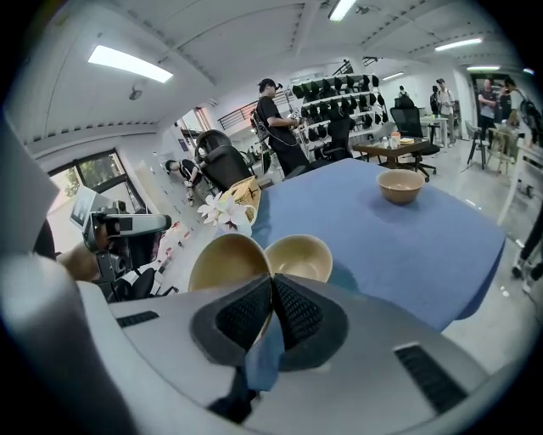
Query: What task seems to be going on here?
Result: The gripper seems to be handling bowls at a table.
Query: Which is further off, pixel (316, 131) or the spot at pixel (222, 262)? Reply in plain English.
Result: Pixel (316, 131), I'd say.
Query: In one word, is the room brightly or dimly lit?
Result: Brightly
Query: Camera distance of pixel (262, 192)? Reply in plain English.
Result: Somewhere near 65 centimeters.
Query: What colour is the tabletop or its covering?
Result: Blue
Query: Work out how far pixel (355, 234) is from the camera's viewpoint. Reply in plain English.
Result: Roughly 23 centimeters from the viewpoint.
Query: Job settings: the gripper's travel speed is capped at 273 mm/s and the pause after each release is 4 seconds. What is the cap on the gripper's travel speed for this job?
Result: The gripper's travel speed is capped at 273 mm/s.
